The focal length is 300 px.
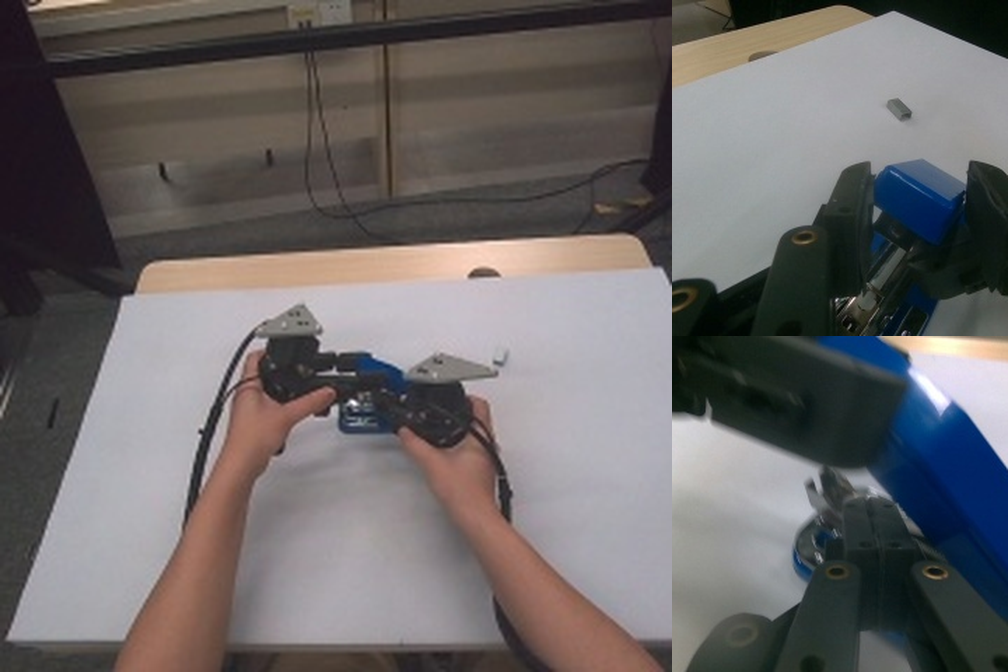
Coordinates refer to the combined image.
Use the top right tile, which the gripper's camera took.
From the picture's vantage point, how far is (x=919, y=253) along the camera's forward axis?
0.340ft

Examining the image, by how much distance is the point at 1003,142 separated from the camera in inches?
10.79

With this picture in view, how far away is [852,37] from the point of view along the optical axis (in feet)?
1.309

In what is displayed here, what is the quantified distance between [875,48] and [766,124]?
0.662ft

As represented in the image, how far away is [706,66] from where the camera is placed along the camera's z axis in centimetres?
34.5

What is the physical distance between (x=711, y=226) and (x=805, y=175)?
0.065 m

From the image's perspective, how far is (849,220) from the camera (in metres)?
0.072

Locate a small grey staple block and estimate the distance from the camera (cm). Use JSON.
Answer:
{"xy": [899, 106], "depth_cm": 28.3}

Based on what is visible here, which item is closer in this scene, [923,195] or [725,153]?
[923,195]

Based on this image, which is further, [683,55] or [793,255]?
[683,55]

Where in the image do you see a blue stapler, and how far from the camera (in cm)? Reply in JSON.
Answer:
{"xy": [919, 200], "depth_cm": 9.3}

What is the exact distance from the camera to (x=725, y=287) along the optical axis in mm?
163

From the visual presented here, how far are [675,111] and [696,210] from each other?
0.100 m

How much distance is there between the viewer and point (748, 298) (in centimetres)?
6.8

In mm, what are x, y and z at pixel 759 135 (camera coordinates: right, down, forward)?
(-60, -25, 246)

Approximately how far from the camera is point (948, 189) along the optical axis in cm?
9.5

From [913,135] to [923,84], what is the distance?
0.097 m

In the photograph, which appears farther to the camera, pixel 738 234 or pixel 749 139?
pixel 749 139

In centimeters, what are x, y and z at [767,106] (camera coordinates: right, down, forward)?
(-6.0, -5.2, 27.2)
